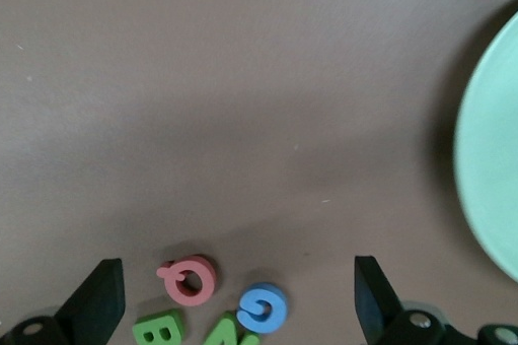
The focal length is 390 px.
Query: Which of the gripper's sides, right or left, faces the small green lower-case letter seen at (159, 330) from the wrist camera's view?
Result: Left
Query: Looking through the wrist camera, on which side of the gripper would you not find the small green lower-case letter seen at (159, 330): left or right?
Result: Right
